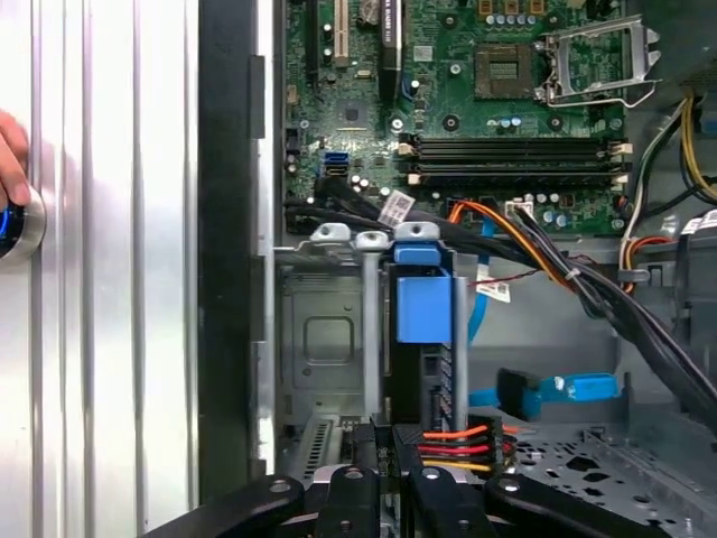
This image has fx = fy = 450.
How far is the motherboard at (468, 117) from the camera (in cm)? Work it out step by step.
Physical span ~ 24.1 cm
Opposite edges: (286, 117), (623, 117)
Span in the image = 623 - 286 = 337 px
Depth = focal length * physical span / span in the image = 450 * 24.1 / 337 = 32.2 cm
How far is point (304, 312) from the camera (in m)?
0.330
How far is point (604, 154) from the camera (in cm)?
30.3
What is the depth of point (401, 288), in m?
0.175
